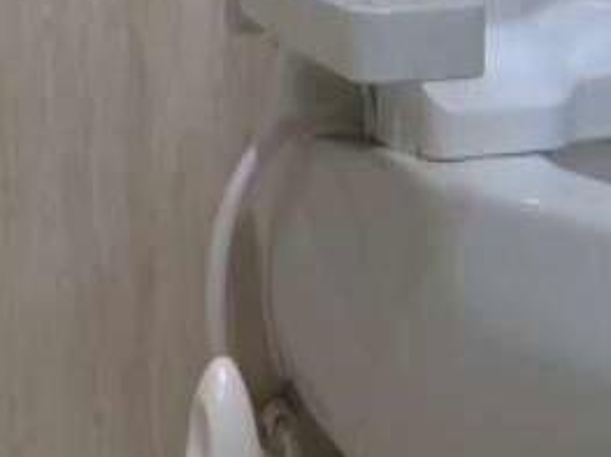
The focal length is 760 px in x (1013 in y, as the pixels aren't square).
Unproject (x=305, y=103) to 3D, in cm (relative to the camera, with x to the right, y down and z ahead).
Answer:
(-0.4, -7.8, 63.4)

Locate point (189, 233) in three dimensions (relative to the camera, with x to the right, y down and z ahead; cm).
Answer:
(-13.5, 0.3, 84.4)

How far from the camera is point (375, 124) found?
0.575 m

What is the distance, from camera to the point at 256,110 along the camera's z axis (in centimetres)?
84.3

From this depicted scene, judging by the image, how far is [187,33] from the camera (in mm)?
813

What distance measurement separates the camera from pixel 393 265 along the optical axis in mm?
506

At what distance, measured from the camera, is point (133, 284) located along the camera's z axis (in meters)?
0.837

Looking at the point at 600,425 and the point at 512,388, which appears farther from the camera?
the point at 512,388

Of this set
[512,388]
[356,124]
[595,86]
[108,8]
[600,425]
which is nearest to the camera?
[600,425]

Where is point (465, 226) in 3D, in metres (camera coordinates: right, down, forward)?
(0.085, -0.001, 0.438)

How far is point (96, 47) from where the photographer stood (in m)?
0.790

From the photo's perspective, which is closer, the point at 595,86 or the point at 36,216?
the point at 595,86

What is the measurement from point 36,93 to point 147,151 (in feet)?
0.424

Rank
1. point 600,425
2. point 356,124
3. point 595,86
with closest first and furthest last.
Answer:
point 600,425 → point 595,86 → point 356,124

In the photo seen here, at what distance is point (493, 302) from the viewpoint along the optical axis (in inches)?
16.61

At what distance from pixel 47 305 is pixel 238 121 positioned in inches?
10.41

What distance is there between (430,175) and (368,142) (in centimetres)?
10.3

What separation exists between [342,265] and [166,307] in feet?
1.092

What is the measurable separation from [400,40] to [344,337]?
0.957 ft

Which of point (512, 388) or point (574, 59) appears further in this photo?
point (574, 59)

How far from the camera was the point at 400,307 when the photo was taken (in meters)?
0.504

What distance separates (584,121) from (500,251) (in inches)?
6.05

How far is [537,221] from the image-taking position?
0.399m
